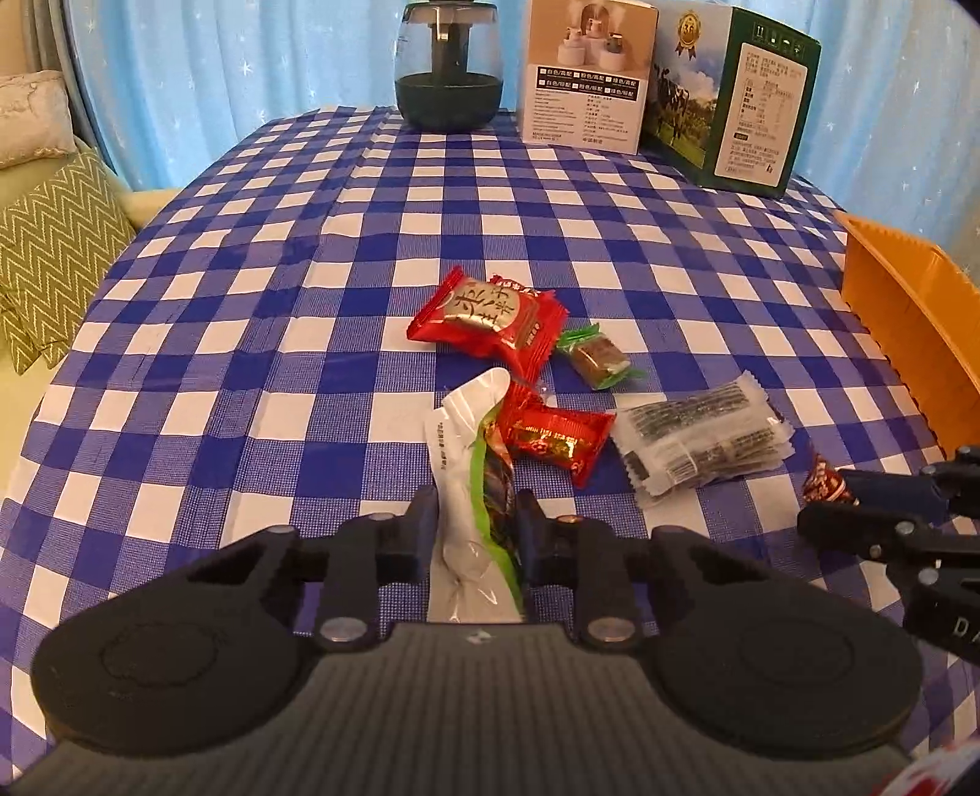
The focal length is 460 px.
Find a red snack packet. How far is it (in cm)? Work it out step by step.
Pixel: (484, 319)
Edges: (432, 298), (555, 342)
Size in pixels = √((555 − 432)² + (342 − 298)²) = 131 px
Physical size ≈ 6.4 cm
Depth = focal length × physical size ÷ size in pixels = 460 × 6.4 ÷ 131 = 22.5 cm
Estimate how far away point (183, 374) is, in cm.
21.0
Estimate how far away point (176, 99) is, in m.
0.735
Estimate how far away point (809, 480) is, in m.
0.142
